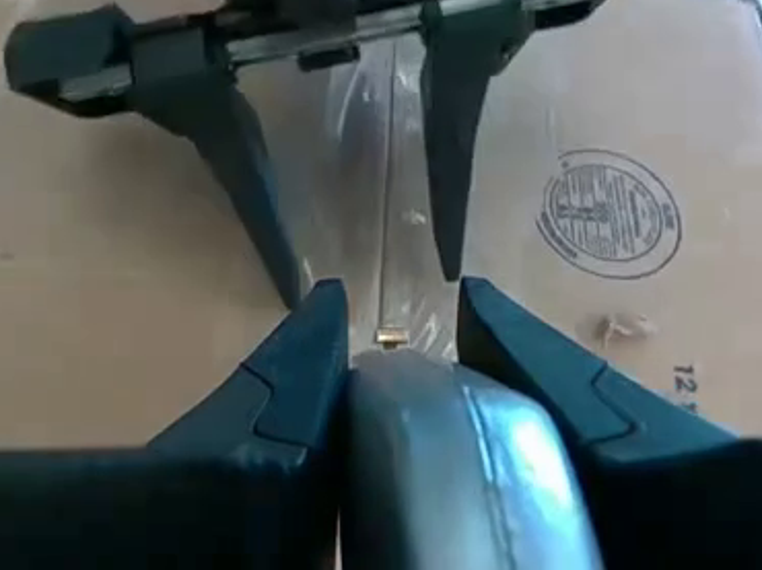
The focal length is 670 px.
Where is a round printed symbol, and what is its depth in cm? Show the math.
Position in the image: (606, 223)
Edge pixels: (549, 185), (676, 248)
Apparent size = √((676 − 549)² + (248 − 185)²) = 142 px
Physical size ≈ 8.6 cm
Depth = focal length × physical size ÷ apparent size = 670 × 8.6 ÷ 142 = 40.6 cm
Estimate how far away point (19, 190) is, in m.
0.43
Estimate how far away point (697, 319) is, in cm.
39.0
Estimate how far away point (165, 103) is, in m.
0.20
